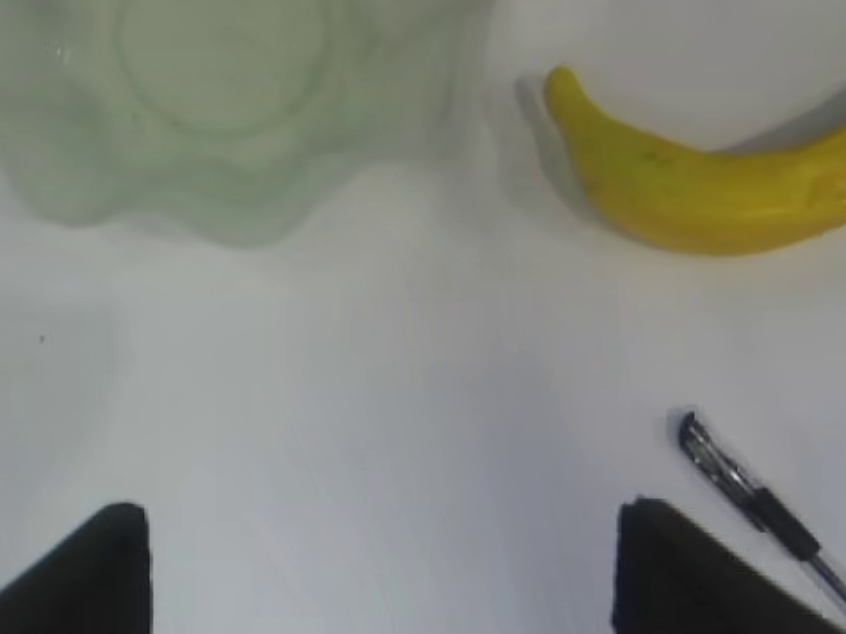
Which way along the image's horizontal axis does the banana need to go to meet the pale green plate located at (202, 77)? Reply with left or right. Left
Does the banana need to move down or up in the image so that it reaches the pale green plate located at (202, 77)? Up
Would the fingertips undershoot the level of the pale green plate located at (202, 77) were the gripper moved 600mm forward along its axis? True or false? False
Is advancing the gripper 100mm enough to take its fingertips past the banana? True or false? False
